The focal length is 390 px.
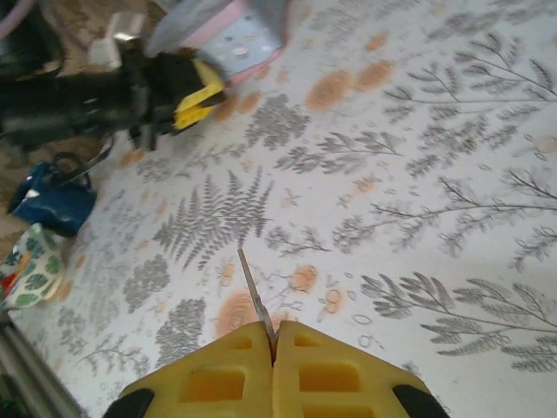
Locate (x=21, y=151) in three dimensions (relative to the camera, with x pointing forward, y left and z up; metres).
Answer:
(0.319, 0.221, 0.049)

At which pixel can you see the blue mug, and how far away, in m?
(53,204), 0.509 m

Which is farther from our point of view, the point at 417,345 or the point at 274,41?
the point at 274,41

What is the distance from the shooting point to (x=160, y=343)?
0.302 metres

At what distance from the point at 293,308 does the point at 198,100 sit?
240mm

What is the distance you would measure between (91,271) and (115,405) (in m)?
0.442

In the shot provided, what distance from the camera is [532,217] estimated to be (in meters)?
0.173

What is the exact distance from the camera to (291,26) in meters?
0.417

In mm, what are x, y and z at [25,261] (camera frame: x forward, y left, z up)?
(492, 332, -69)

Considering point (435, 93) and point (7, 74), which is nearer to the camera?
point (435, 93)

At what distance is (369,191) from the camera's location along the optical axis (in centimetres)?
24.0

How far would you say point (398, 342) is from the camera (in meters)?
0.185

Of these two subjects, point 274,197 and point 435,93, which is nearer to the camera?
point 435,93

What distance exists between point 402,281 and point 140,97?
0.263 metres

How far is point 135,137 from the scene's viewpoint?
37.8 centimetres

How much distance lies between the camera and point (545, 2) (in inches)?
8.70

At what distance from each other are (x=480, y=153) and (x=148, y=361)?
275mm

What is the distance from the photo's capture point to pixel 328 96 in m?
0.314
